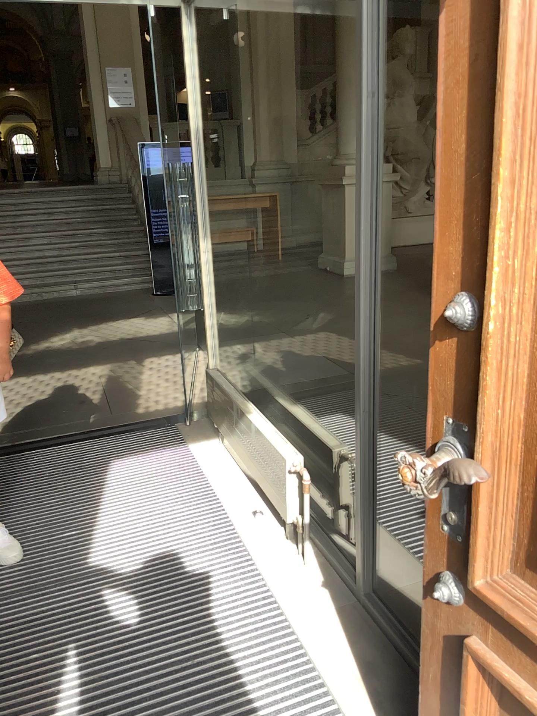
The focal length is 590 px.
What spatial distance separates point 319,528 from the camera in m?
2.42

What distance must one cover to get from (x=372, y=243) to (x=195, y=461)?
1805 millimetres

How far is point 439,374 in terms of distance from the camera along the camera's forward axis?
104cm

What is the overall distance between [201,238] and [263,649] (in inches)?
87.2

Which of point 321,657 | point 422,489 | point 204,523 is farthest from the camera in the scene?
point 204,523

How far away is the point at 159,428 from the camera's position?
3.59m

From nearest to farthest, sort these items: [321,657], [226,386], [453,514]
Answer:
[453,514], [321,657], [226,386]

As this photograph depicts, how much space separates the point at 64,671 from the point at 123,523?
802 mm

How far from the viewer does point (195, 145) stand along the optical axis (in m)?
3.20

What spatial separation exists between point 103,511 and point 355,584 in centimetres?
124

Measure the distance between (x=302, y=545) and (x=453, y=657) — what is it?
128 cm

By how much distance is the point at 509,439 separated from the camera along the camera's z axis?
90cm

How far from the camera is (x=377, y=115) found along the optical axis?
159 centimetres

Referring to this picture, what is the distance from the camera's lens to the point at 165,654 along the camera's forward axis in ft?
6.18

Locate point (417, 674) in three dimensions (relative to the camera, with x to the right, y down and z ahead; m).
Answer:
(0.41, 0.88, 1.61)

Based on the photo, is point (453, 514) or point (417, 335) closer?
point (453, 514)

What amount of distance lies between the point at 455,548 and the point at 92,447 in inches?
105

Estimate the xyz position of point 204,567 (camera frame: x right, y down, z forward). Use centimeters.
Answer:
(-24, 84, 229)

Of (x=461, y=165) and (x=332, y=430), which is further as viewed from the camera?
(x=332, y=430)

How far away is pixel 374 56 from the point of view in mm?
1527

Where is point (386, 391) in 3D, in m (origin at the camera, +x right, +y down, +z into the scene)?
(0.79, 0.27, 3.94)

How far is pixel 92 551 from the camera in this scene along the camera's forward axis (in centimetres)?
241

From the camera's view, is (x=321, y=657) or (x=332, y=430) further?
(x=332, y=430)
